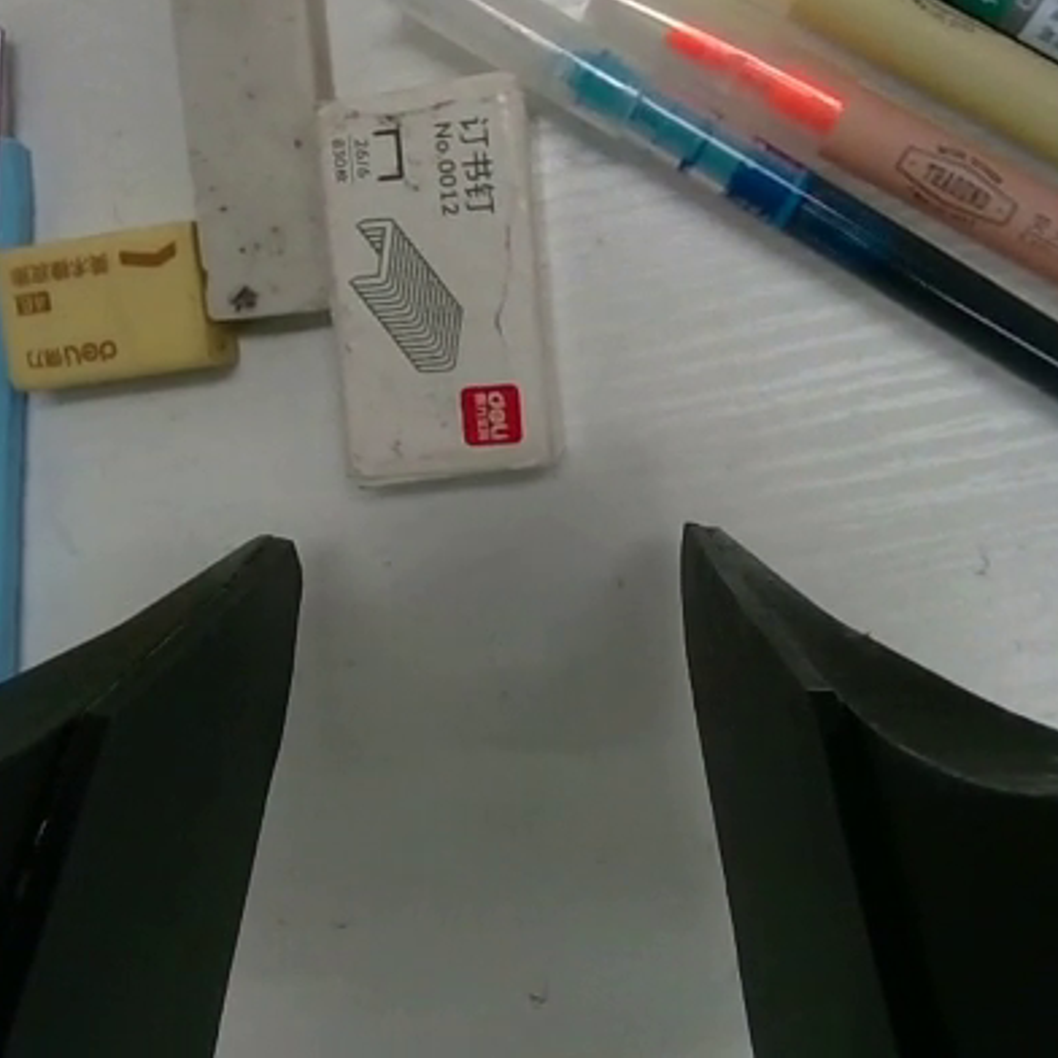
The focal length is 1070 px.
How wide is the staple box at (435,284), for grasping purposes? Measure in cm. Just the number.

3.0

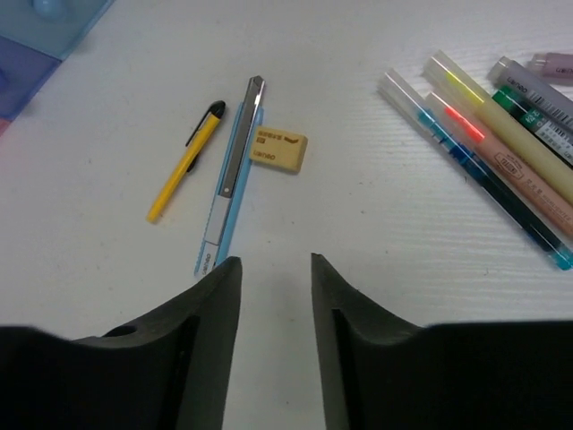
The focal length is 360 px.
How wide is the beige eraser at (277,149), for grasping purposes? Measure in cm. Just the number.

2.4

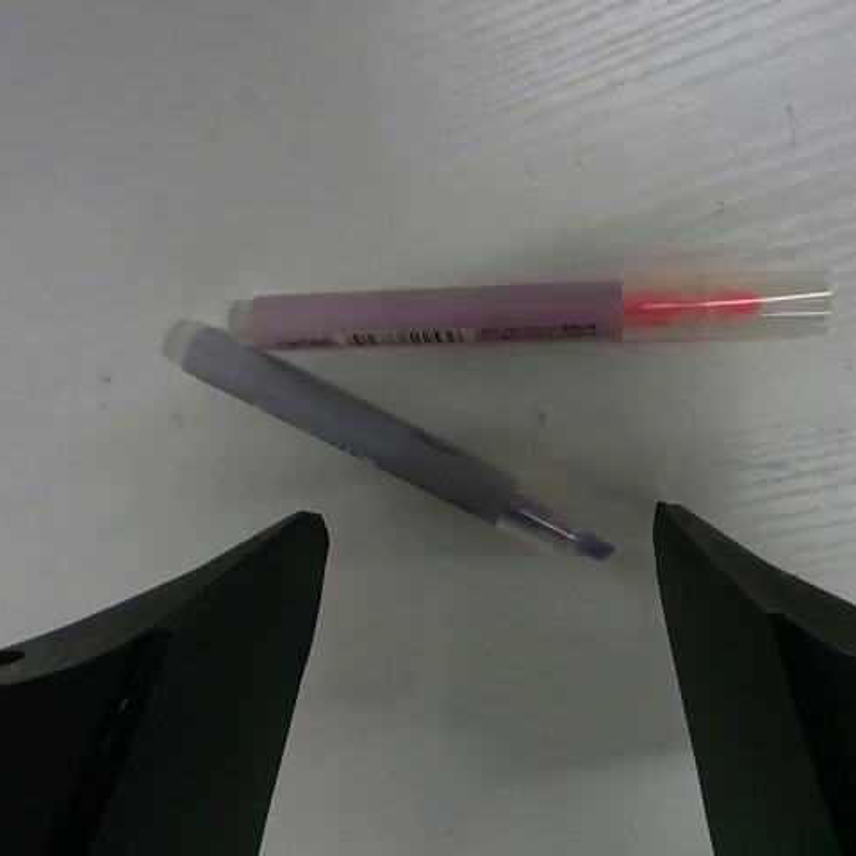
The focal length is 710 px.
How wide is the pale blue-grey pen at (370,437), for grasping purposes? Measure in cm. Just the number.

1.2

